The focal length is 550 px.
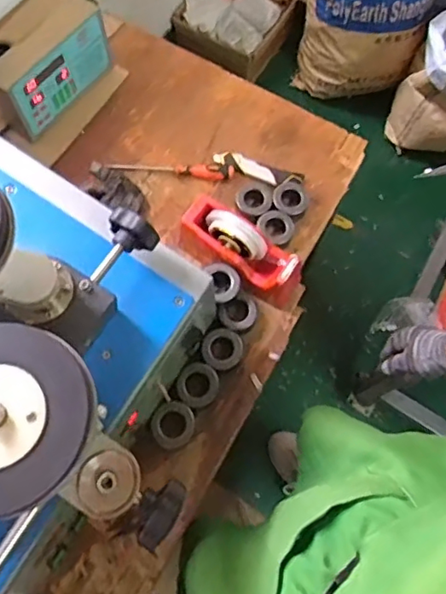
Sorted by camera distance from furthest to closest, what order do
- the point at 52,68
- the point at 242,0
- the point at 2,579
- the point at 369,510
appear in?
the point at 242,0, the point at 52,68, the point at 2,579, the point at 369,510

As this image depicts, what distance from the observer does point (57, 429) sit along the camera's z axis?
43.1 centimetres

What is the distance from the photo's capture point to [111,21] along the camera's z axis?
1.06m

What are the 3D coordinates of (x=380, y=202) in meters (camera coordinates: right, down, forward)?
(0.483, -0.293, 1.659)

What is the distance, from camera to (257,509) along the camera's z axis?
1388 millimetres

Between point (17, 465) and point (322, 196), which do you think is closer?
point (17, 465)

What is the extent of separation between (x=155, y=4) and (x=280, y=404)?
1.19 meters

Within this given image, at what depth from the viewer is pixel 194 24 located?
1.62m

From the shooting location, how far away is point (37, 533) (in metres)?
0.62

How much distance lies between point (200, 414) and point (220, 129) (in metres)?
0.49

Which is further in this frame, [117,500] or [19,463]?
[117,500]

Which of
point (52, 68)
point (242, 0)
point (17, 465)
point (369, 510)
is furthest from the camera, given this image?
point (242, 0)

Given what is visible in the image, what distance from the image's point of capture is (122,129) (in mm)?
984

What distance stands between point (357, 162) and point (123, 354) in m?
0.56

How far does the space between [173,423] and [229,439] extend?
89 mm

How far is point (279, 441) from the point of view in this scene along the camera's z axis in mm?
1375

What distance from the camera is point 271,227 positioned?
91.5 centimetres

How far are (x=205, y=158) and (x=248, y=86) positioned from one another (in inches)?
6.69

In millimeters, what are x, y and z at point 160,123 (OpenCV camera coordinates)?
(-115, -320, 978)

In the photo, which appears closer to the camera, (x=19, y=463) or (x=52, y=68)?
(x=19, y=463)

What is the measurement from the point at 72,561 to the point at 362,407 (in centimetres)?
79.1

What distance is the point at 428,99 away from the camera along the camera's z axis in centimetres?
152.1

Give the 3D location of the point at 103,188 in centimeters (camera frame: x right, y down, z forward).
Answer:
(-20.1, -18.4, 91.6)
